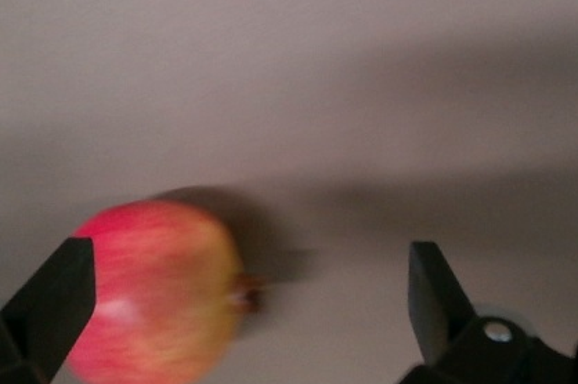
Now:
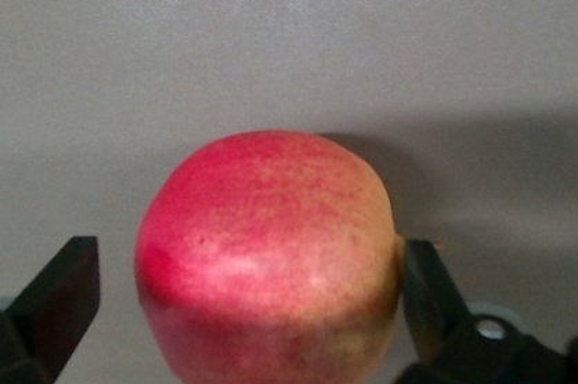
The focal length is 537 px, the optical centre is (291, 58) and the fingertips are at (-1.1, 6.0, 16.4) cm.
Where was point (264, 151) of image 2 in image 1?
[121, 224]
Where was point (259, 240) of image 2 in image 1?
[111, 294]
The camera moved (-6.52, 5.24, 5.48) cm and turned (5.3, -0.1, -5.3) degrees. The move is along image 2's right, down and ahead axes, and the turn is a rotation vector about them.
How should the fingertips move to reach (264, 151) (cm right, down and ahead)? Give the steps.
In image 1: (121, 224)
Lens distortion: small
With the camera's turn undone = (121, 224) rotated by (-5.3, 0.1, 5.3) degrees = (99, 263)
Disparity in x = 99 − 264 = -165 px
Pixels from centre = 99 − 291 = -192 px
Depth = (focal length × move right − pixels from centre × move ahead) ÷ disparity = (537 × (-6.52) − (-192) × 5.48) ÷ (-165) = (-3501.24 − (-1052.16)) ÷ (-165) = -2449.08 ÷ (-165) = 14.8 cm
Right of the camera = (x − centre x) × depth ÷ focal length = (264 − 291) × 14.8 ÷ 537 = -0.7 cm
Down from the camera = (y − centre y) × depth ÷ focal length = (151 − 58) × 14.8 ÷ 537 = 2.6 cm
From the fingertips = (right, down, depth) − fingertips = (-0.7, 2.6, 14.8) − (-1.1, 6.0, 16.4) = (0.4, -3.4, -1.6) cm
Between the fingers? no
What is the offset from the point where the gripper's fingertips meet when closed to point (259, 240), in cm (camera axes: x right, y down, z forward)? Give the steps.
In image 1: (111, 294)
Lens distortion: small
With the camera's turn undone = (111, 294) rotated by (-5.3, 0.1, 5.3) degrees = (80, 337)
Disparity in x = 80 − 259 = -179 px
Pixels from centre = 80 − 291 = -211 px
Depth = (focal length × move right − pixels from centre × move ahead) ÷ disparity = (537 × (-6.52) − (-211) × 5.48) ÷ (-179) = (-3501.24 − (-1156.28)) ÷ (-179) = -2344.96 ÷ (-179) = 13.1 cm
Right of the camera = (x − centre x) × depth ÷ focal length = (259 − 291) × 13.1 ÷ 537 = -0.8 cm
Down from the camera = (y − centre y) × depth ÷ focal length = (240 − 58) × 13.1 ÷ 537 = 4.4 cm
From the fingertips = (right, down, depth) − fingertips = (-0.8, 4.4, 13.1) − (-1.1, 6.0, 16.4) = (0.3, -1.6, -3.3) cm
Between the fingers? no
